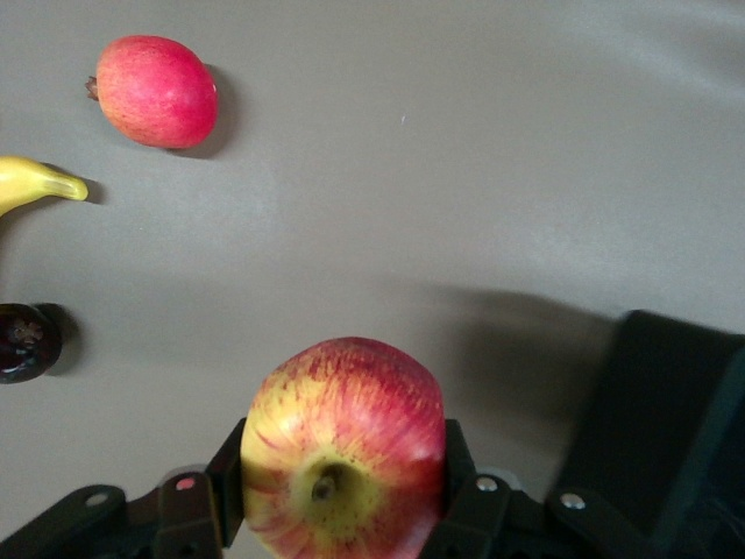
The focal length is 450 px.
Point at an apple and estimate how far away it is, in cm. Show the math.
Position in the image: (342, 445)
Edges: (241, 448), (444, 448)
Apparent span = 444 - 241 = 203 px
True span ≈ 5.9 cm
Distance = focal length * true span / apparent span = 450 * 5.9 / 203 = 13.1 cm
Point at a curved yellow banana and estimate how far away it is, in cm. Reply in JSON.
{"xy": [27, 181], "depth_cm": 33.2}
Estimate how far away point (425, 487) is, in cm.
12.6
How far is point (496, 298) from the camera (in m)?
0.383
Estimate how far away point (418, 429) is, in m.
0.127
